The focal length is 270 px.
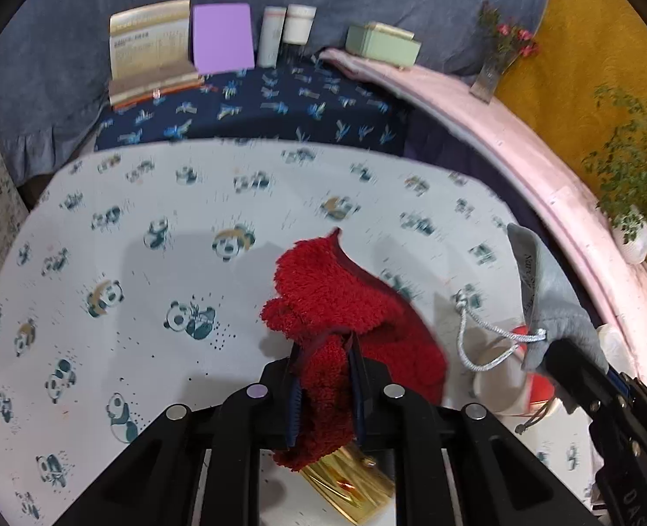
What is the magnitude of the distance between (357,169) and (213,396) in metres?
0.266

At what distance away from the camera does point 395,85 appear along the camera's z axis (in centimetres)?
52.3

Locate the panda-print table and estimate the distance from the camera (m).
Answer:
(150, 292), 0.166 m

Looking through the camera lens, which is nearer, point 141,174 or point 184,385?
point 184,385

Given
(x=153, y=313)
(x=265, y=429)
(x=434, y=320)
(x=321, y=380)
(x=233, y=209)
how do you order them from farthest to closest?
(x=233, y=209), (x=434, y=320), (x=153, y=313), (x=321, y=380), (x=265, y=429)

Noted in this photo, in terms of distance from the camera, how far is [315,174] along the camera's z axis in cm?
27.4

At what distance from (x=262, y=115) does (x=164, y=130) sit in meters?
0.171

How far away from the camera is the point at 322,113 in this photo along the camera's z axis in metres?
0.479

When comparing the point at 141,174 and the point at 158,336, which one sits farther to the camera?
the point at 141,174

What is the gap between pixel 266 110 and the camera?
0.423m

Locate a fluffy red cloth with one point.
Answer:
[333, 288]

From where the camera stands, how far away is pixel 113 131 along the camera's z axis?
32.2cm

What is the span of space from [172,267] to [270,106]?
388 millimetres

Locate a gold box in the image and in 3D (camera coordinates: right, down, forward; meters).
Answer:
[351,489], at (0.015, 0.122, 0.107)

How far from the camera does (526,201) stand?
36.5 centimetres

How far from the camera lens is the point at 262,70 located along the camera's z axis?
577 mm

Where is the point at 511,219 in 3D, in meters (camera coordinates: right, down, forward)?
(0.283, -0.068, 0.330)

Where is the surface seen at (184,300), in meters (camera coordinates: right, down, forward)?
(-0.097, 0.026, 0.169)

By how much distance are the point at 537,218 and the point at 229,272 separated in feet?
1.902

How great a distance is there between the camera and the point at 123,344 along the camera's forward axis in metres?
0.139
